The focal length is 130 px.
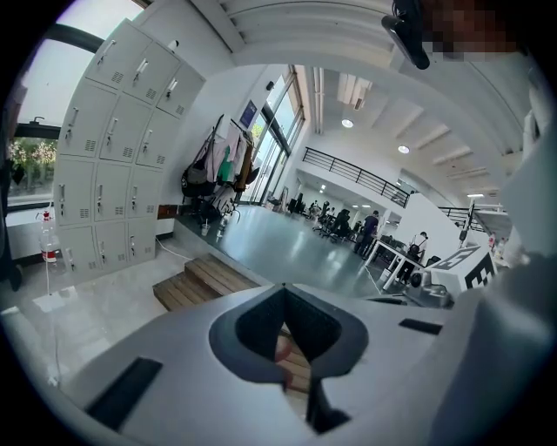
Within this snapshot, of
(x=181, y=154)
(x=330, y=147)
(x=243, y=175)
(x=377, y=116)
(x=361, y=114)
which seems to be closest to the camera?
(x=181, y=154)

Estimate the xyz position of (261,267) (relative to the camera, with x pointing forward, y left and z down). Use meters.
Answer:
(1.413, 0.214, 0.529)

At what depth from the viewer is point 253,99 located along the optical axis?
1905 mm

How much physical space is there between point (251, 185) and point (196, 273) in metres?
3.592

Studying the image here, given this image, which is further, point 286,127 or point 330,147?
point 330,147

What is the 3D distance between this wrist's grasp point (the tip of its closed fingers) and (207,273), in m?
1.290

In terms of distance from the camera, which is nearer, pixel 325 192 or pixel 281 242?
pixel 281 242

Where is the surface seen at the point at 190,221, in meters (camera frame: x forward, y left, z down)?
(1.667, 1.298, 0.014)

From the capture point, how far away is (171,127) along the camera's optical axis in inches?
30.37

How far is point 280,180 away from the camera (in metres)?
6.215

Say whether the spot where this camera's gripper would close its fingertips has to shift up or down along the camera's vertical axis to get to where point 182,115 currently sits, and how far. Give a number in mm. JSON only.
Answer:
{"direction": "up", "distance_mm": 965}

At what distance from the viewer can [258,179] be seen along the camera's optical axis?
4.477 metres

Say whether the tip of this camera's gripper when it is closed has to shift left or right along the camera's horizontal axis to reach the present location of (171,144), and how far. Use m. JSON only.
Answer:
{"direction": "left", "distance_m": 0.960}

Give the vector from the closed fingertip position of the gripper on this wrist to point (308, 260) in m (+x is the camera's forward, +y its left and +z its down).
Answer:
(2.005, -0.457, 0.604)

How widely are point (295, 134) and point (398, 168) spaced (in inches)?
235.42

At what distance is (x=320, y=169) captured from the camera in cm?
687.7

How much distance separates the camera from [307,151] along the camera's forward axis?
22.722 feet

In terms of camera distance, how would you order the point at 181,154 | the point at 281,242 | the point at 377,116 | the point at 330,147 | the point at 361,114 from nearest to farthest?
the point at 181,154
the point at 281,242
the point at 377,116
the point at 361,114
the point at 330,147

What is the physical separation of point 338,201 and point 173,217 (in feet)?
23.786

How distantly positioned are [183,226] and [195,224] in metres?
0.188

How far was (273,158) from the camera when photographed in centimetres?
476.8

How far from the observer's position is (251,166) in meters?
2.423

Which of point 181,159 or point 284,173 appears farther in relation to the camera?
point 284,173

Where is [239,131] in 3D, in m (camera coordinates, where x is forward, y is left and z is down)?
(1.672, 0.603, -1.324)

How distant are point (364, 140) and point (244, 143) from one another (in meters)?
7.529

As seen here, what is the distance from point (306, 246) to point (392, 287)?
7.196 feet

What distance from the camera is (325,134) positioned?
6553mm
